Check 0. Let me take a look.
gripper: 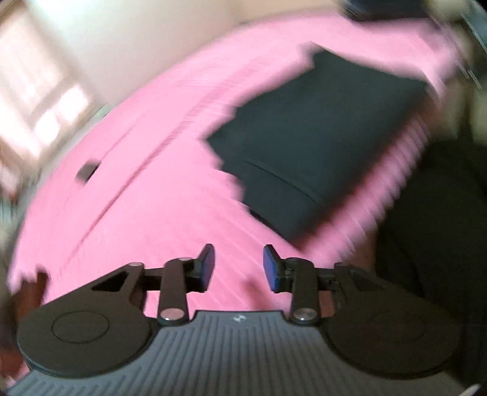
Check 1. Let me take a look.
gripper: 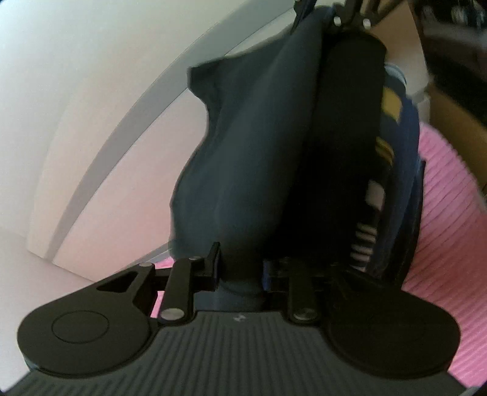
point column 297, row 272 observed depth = 9.0 cm
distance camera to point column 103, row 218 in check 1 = 61.7 cm
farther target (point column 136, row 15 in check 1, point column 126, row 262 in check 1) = point column 126, row 262 in check 1
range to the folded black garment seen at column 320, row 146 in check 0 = 22.8 cm
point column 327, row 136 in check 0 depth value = 23.3 cm
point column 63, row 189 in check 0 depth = 64.9 cm
